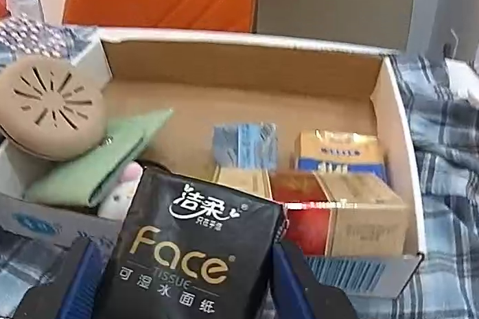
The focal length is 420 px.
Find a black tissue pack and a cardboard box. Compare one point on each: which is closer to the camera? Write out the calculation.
Black tissue pack: pixel (187, 274), depth ≈ 11.3 cm
Cardboard box: pixel (214, 79), depth ≈ 34.6 cm
Depths: 11.3 < 34.6
Closer: black tissue pack
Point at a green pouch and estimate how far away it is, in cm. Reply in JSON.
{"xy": [80, 181], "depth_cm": 23.0}
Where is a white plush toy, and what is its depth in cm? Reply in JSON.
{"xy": [114, 206], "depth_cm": 22.6}
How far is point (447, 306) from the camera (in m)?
0.17
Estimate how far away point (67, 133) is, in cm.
25.9
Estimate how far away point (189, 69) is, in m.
0.35
